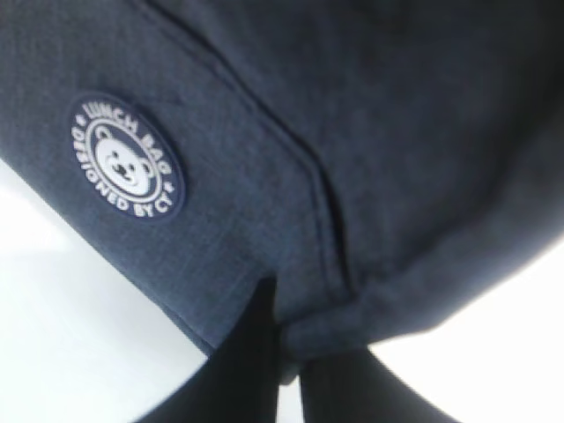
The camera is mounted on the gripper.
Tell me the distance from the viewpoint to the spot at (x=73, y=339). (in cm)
Roughly 16.8 cm.

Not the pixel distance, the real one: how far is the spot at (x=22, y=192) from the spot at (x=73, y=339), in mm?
It comes to 63 mm.

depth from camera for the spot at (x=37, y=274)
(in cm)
17.2 cm from the camera.

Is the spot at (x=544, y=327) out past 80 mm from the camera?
Yes

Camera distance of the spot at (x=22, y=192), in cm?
Depth: 17.8 cm.

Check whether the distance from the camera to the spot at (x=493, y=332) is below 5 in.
No

